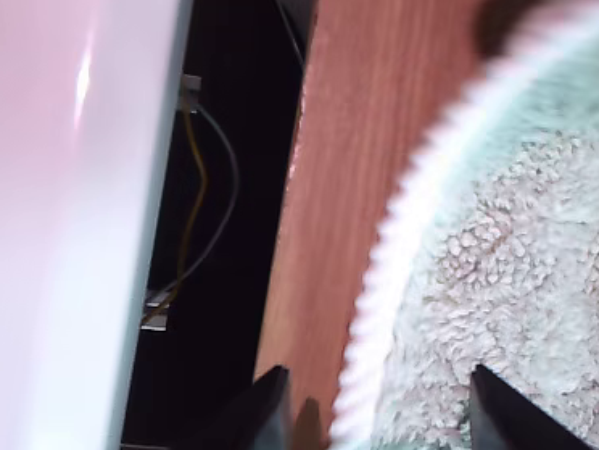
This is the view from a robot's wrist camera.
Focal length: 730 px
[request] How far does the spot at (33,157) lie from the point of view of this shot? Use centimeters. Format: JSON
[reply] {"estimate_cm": 18.3}
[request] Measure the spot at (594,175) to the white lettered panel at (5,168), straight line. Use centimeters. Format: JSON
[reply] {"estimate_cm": 14.5}
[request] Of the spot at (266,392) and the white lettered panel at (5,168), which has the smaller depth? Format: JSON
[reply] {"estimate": "spot at (266,392)"}
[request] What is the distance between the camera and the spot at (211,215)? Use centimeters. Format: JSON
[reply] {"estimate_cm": 75.5}
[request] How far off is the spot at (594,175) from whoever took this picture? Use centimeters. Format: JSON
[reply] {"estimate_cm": 18.0}
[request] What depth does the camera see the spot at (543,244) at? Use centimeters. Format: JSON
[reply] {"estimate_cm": 18.0}
